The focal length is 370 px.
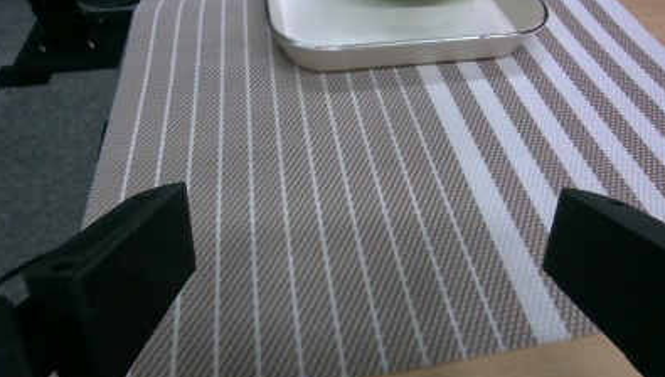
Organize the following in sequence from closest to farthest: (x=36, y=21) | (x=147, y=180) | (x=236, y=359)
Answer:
(x=236, y=359) < (x=147, y=180) < (x=36, y=21)

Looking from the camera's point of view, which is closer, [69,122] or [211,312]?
[211,312]

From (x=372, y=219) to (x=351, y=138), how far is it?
0.138ft

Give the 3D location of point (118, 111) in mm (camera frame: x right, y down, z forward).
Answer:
(-101, -36, 172)

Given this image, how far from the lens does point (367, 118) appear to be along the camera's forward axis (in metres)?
0.172

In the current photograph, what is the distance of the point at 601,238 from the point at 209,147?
0.467 ft

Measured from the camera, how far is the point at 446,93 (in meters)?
0.183

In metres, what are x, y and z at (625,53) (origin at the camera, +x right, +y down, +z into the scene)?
(0.167, -0.077, 0.205)

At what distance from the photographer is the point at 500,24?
0.216 meters

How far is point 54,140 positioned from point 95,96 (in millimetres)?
173

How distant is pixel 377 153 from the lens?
0.160 meters

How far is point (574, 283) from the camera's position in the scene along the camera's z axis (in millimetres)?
83

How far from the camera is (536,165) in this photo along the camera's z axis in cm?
15.8

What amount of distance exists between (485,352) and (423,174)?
7.1 centimetres

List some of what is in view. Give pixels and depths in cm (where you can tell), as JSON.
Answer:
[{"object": "white tray", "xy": [399, 36]}, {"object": "placemat", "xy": [340, 219], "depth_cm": 14.1}]

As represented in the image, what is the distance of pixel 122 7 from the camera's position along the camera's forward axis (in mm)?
1259

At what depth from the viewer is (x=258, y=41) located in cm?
20.5

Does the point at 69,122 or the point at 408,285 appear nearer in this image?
the point at 408,285
